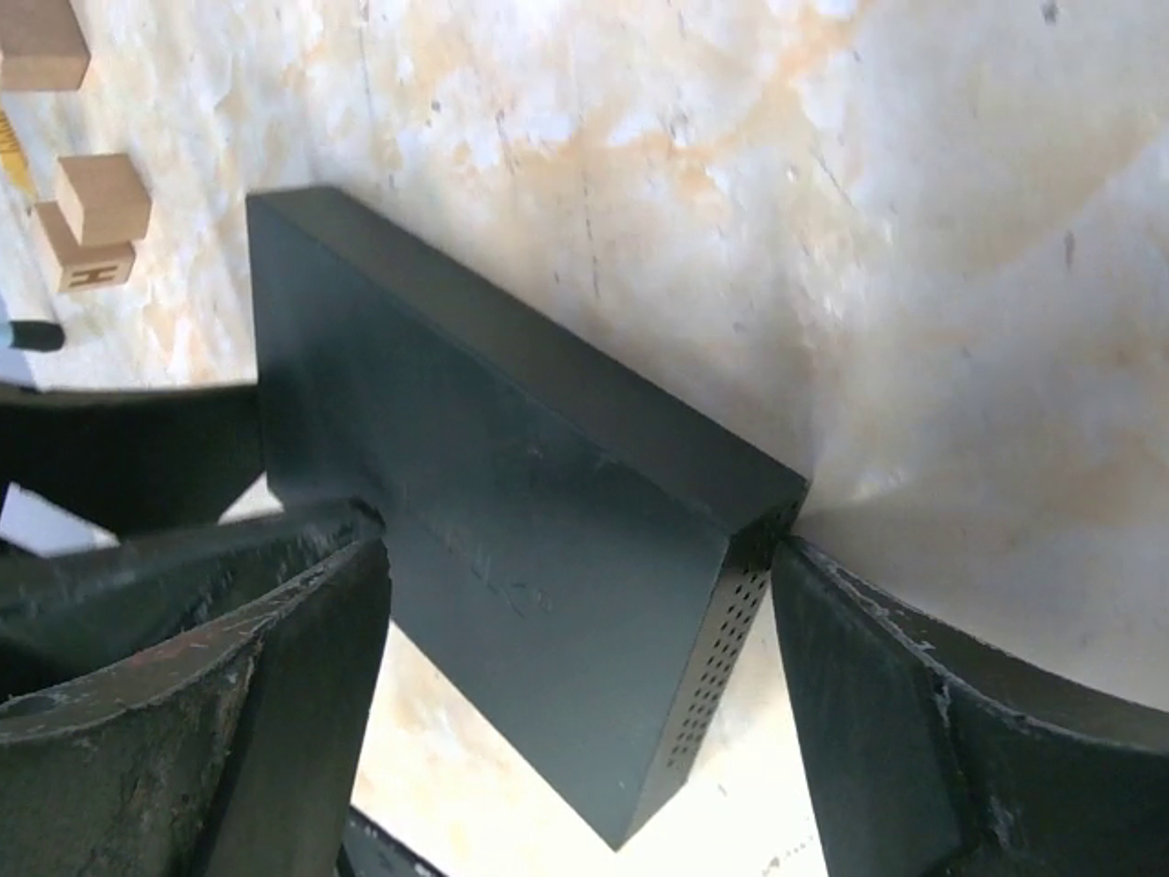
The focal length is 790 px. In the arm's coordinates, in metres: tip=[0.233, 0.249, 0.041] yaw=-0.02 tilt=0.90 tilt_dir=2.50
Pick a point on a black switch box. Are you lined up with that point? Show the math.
Black switch box: pixel (587, 516)
Going straight down, the gripper lands at: (588, 549)
Gap right in the picture ≈ -0.001 m
Gap up in the picture ≈ 0.007 m
Picture right, in the arm's axes = (cos(yaw), sin(yaw)) = (cos(-0.02), sin(-0.02)) = (1.000, -0.020)
Picture up, in the arm's axes = (-sin(yaw), cos(yaw)) = (0.020, 1.000)
Move = gap right * picture right + gap up * picture up = -0.001 * (1.000, -0.020) + 0.007 * (0.020, 1.000) = (-0.001, 0.007) m
Goal = tip + move = (0.233, 0.249) + (-0.001, 0.007) = (0.232, 0.256) m
Length of the move = sqrt((-0.001)^2 + 0.007^2) = 0.007 m
Lined up (within 0.02 m)? 0.007 < 0.02, so yes
